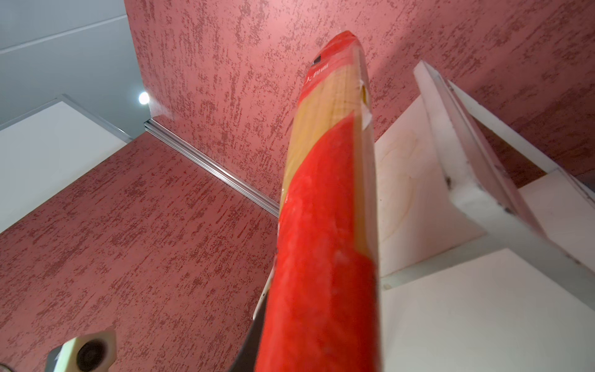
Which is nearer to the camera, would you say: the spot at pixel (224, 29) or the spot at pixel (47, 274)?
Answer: The spot at pixel (224, 29).
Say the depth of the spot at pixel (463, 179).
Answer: About 0.085 meters.
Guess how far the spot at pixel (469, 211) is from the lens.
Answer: About 0.081 meters.
